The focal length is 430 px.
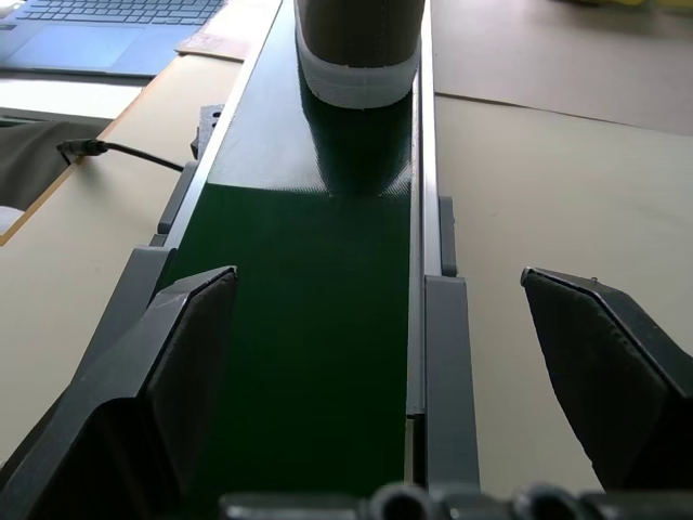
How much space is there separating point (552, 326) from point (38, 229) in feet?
0.876

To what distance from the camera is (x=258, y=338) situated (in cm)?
13.2

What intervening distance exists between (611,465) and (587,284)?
0.032m

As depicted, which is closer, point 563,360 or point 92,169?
point 563,360

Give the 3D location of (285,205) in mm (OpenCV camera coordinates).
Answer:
(-24, -22, 164)

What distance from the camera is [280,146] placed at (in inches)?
7.15

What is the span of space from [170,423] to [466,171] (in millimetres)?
238

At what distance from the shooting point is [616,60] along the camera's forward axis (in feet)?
1.126

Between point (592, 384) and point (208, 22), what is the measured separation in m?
0.403

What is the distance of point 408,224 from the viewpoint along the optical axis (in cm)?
16.4

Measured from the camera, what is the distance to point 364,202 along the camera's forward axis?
0.166 m

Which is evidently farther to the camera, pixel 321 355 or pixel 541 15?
pixel 541 15

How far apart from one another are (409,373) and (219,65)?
11.65 inches

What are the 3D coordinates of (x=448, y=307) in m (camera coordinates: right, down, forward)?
(0.034, 0.015, 0.141)

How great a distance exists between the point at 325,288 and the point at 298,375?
0.101 feet

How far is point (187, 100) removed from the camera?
0.990ft

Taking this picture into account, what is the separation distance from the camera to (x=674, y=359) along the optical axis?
0.064 meters

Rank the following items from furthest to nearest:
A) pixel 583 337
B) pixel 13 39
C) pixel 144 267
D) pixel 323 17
pixel 13 39 → pixel 323 17 → pixel 144 267 → pixel 583 337

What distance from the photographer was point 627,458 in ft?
0.221

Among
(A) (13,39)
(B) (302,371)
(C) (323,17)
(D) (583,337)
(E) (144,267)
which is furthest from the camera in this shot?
(A) (13,39)

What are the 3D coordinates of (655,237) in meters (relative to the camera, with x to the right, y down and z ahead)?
(0.172, -0.014, 0.234)

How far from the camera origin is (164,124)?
287 mm

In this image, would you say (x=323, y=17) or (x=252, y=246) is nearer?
(x=252, y=246)
